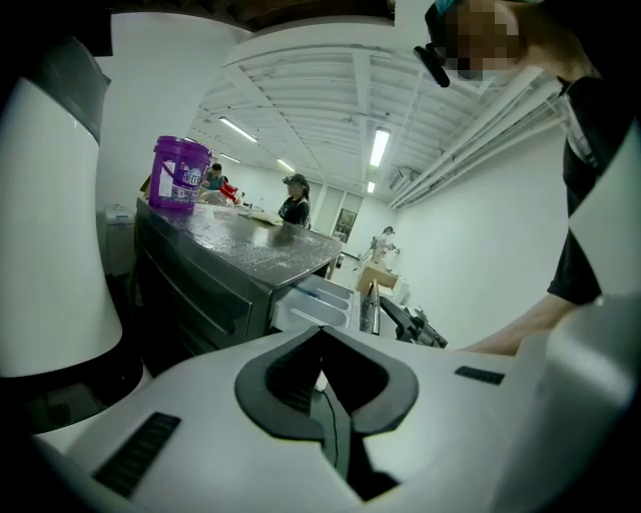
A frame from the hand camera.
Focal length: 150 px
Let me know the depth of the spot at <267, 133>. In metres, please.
3.185 metres.
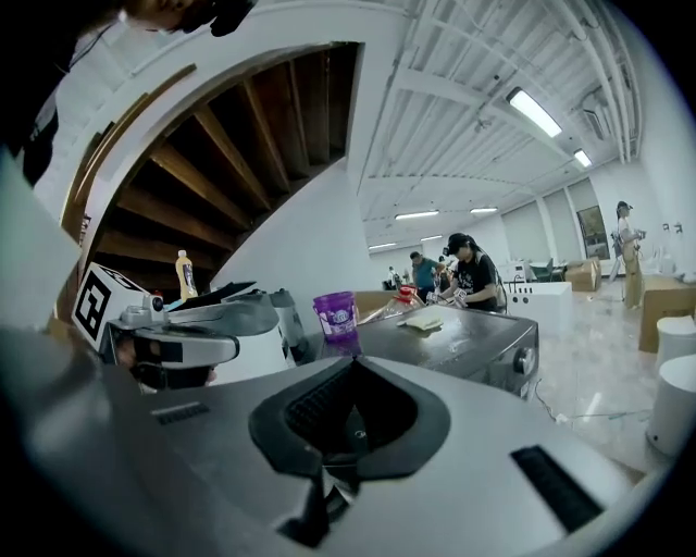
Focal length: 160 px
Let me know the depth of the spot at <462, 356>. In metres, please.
0.295 metres.
